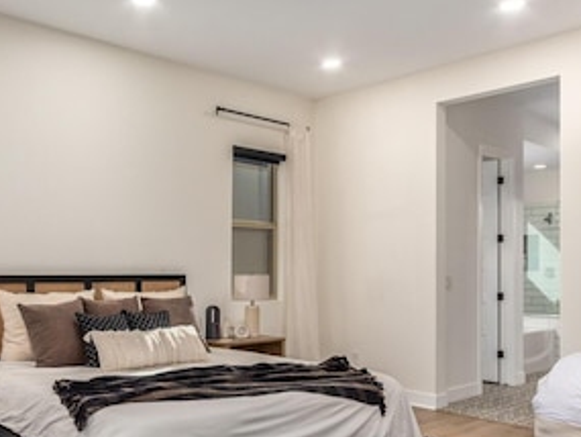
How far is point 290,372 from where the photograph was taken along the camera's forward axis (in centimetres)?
335

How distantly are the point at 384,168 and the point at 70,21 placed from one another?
3.15 m

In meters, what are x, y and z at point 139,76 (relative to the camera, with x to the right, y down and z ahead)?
(-1.26, -1.16, 4.89)

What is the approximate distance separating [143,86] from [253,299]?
2047 mm

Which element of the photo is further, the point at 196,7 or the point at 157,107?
the point at 157,107

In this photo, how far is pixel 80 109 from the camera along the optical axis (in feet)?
14.5

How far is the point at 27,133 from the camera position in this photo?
4056 millimetres

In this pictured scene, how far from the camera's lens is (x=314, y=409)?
2.89 metres

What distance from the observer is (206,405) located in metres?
2.57

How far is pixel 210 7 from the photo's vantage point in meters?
4.16

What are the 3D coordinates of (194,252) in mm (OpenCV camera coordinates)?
(-856, 297, 5197)

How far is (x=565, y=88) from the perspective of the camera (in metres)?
5.12

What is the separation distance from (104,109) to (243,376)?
254cm

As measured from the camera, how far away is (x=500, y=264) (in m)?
7.06

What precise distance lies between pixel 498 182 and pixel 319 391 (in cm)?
453

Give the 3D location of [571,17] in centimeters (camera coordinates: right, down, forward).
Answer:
(184, -135, 481)

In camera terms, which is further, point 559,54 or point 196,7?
point 559,54

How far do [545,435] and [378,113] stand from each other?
3.25 meters

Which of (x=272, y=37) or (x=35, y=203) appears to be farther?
(x=272, y=37)

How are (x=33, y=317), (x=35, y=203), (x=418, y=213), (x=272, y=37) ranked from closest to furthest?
1. (x=33, y=317)
2. (x=35, y=203)
3. (x=272, y=37)
4. (x=418, y=213)

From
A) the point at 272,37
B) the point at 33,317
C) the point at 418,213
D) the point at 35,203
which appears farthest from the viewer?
the point at 418,213

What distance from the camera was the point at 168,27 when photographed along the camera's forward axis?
14.6 ft

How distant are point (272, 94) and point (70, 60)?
7.38 ft
